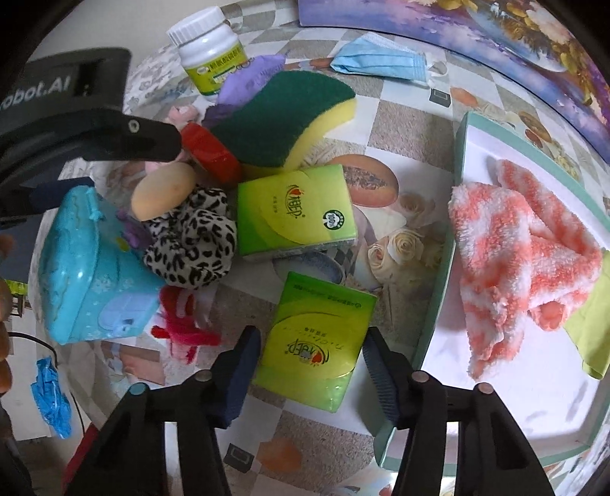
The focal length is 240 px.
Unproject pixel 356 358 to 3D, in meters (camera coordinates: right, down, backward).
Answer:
(0.022, 0.043, -0.104)

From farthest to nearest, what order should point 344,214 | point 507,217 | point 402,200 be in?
point 402,200
point 344,214
point 507,217

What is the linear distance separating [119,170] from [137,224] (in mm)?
145

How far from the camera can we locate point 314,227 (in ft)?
0.383

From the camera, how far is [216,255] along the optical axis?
0.124m

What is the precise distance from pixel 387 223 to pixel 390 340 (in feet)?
0.227

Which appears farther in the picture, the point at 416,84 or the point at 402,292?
the point at 416,84

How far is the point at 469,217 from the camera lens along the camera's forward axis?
0.277 ft

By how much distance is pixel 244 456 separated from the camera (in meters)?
0.120

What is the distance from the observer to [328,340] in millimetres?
106

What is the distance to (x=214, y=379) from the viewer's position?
0.242 ft

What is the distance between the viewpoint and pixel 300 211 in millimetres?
119

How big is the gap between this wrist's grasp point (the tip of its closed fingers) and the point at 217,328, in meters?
0.062

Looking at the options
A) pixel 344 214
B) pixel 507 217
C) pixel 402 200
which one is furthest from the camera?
pixel 402 200

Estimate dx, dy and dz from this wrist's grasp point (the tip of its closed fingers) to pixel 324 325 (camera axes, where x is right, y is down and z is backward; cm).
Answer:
(0.6, -1.0, 2.1)

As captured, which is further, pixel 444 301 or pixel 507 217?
pixel 444 301

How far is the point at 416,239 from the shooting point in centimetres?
13.1

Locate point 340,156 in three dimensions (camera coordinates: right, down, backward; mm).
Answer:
(22, -78, -149)

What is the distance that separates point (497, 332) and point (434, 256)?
0.207 feet

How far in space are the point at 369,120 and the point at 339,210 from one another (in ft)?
0.321

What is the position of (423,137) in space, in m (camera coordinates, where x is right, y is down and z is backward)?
(0.087, -0.099, -0.142)

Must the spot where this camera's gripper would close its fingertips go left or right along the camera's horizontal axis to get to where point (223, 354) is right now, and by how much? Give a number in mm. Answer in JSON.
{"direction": "left", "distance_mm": 37}

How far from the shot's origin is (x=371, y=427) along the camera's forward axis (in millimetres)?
115

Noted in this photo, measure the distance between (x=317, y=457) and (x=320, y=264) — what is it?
0.412 ft

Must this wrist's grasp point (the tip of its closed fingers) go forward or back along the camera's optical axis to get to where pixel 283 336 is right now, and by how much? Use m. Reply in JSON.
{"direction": "back", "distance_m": 0.021}

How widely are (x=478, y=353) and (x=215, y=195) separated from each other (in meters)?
0.162

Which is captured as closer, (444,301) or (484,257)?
(484,257)
